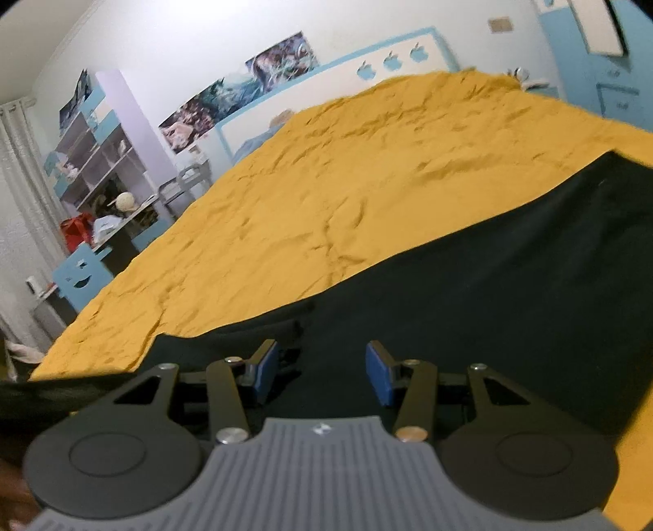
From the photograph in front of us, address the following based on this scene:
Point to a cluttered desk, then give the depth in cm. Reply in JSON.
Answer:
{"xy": [110, 225], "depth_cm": 196.5}

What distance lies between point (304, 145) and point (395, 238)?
1.037 m

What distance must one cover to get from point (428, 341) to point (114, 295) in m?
0.847

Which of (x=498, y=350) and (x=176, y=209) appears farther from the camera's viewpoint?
(x=176, y=209)

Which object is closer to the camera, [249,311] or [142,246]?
[249,311]

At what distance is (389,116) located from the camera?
3.519ft

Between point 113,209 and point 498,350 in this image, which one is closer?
point 498,350

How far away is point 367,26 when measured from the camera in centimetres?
137.8

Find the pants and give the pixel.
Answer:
(490, 286)

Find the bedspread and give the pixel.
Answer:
(367, 184)

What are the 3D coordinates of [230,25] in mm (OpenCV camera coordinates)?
(-610, -1625, 1455)

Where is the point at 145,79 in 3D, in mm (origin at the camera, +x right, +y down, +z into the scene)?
(-1348, -1477, 1687)

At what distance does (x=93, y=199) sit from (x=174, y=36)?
169.1 cm

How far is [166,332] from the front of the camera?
43.7cm

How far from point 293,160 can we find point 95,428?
122.7 cm

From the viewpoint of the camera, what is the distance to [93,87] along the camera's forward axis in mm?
1530

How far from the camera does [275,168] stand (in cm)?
118.8

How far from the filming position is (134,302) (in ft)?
2.027

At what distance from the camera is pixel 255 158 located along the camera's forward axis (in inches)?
50.85

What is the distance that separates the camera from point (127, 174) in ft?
6.773
